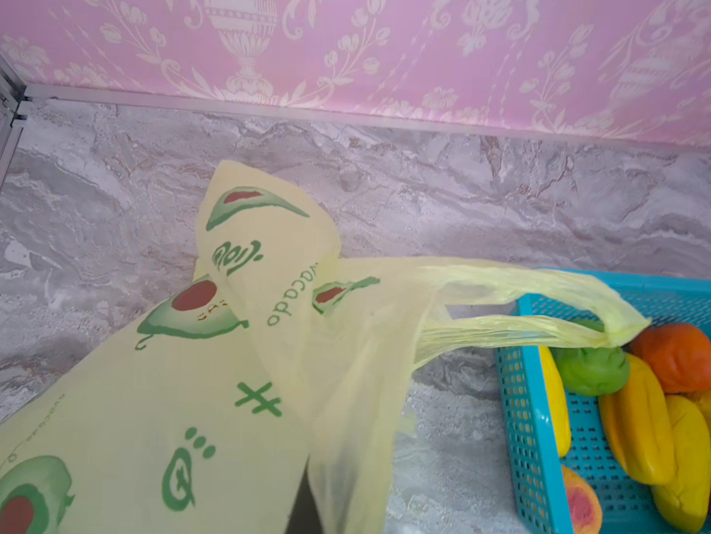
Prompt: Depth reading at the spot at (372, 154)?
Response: Roughly 0.472 metres.

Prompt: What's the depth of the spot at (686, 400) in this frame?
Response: Roughly 0.392 metres.

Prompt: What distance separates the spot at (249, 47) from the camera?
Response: Roughly 0.405 metres.

